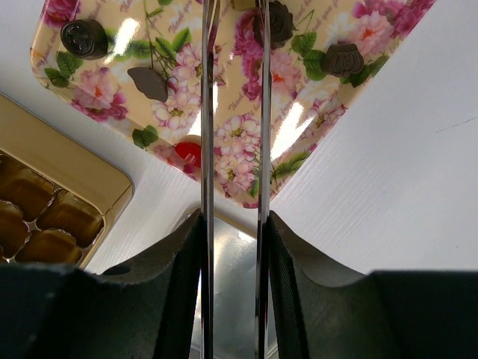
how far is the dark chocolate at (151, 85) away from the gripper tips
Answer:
About 0.123 metres.
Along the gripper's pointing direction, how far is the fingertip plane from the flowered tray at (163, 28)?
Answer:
About 0.133 metres.
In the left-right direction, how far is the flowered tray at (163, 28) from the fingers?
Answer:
Left 0.053 metres.
